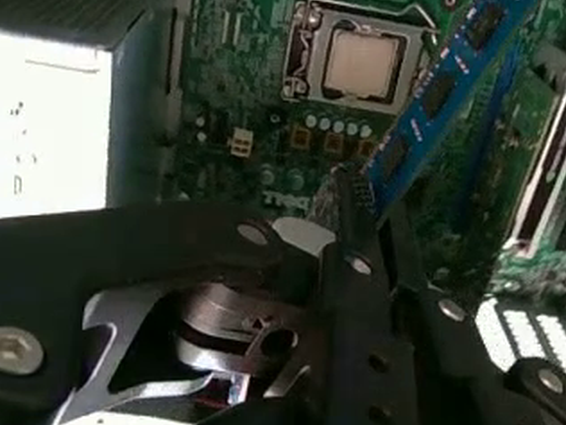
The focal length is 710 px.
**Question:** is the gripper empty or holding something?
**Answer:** holding something

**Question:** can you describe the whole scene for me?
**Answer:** a black robotic gripper is reaching into an open computer case and holding a blue memory stick. below it is a green dell motherboard with a square metal processor near the top. there's a bright metallic surface on the left and some slots on the right.

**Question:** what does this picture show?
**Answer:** it shows a gripper holding a blue circuit stick over a green computer board.

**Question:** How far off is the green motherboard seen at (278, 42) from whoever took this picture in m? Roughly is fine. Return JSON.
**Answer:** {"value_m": 0.36}

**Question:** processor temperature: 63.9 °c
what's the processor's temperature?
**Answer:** the processor is at 63.9 °c.

